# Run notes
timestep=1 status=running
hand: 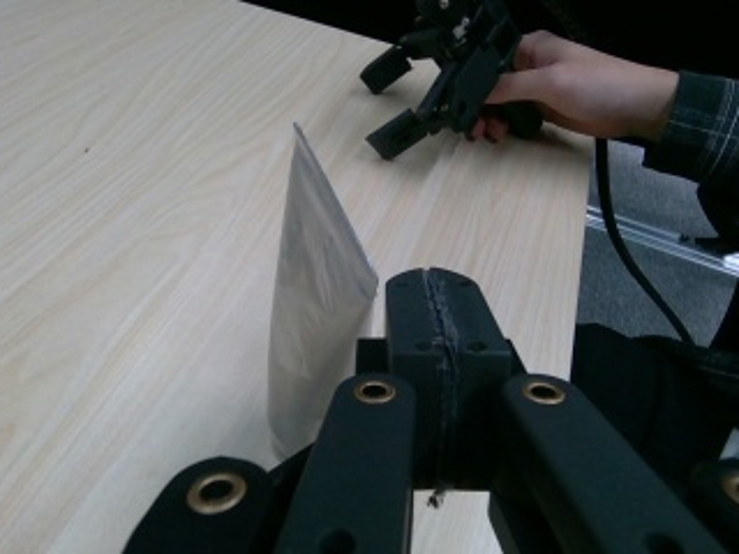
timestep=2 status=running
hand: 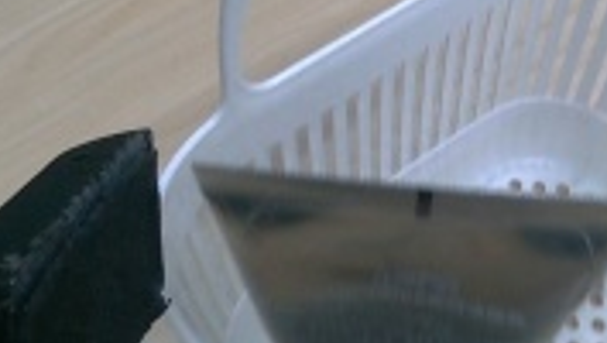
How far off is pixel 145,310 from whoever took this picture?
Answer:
Around 94 millimeters.
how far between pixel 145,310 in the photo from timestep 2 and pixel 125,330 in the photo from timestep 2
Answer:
The distance is about 6 millimeters.
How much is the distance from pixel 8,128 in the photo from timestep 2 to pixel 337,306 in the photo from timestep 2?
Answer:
About 216 millimeters apart.
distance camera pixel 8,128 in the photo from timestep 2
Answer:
I'd say 296 millimeters.
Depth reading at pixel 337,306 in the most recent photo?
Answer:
Somewhere near 119 millimeters.
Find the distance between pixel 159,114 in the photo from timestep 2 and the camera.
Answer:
It's 296 millimeters away.
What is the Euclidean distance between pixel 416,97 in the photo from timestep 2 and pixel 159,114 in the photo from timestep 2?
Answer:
Looks like 122 millimeters.
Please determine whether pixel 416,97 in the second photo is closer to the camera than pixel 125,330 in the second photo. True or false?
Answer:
False
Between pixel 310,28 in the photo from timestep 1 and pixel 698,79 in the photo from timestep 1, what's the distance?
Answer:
I'd say 357 millimeters.
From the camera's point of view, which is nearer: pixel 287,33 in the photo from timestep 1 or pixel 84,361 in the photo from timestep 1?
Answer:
Pixel 84,361 in the photo from timestep 1.
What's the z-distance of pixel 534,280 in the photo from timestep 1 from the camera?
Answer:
Estimated at 316 millimeters.
